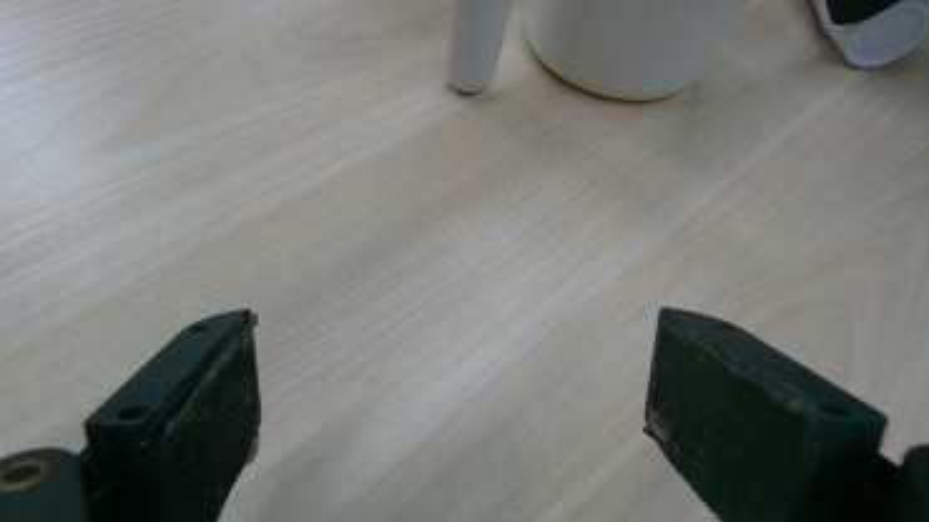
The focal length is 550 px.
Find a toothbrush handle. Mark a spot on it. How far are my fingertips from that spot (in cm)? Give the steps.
Where the fingertips would meet: pixel (458, 337), depth ~ 11.4 cm
Toothbrush handle: pixel (475, 41), depth ~ 17.8 cm
Ahead = object depth - fingertip depth = 17.8 - 11.4 = 6.4 cm
Right of the fingertips ~ 1.1 cm
Down from the fingertips ~ -9.3 cm
Distance = sqrt(ahead**2 + right**2 + down**2) = sqrt(6.4**2 + 1.1**2 + (-9.3)**2) = 11.3 cm
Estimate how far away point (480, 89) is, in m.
0.194
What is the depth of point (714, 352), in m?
0.079
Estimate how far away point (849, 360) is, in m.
0.147
